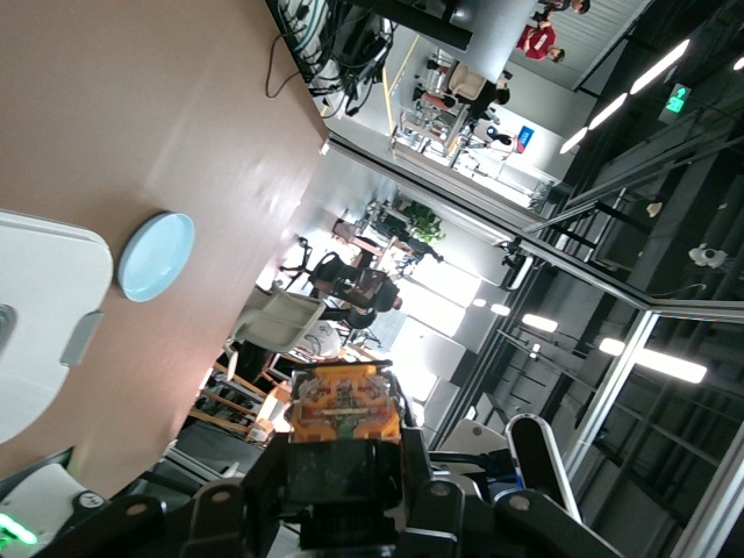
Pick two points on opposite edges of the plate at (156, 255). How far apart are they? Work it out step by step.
Actual span ≈ 18.3 cm
Edge pixels: (127, 297), (183, 214)
Span in pixels = √((183 − 127)² + (297 − 214)²) = 100 px
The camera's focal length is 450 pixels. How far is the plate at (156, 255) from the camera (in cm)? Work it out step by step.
Distance = focal length × actual span / span in pixels = 450 × 18.3 / 100 = 82.3 cm
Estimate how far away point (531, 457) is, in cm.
29.6
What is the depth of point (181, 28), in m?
0.640
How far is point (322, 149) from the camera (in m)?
1.495
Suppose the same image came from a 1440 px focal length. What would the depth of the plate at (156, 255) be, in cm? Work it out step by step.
Distance = focal length × actual span / span in pixels = 1440 × 18.3 / 100 = 263.5 cm
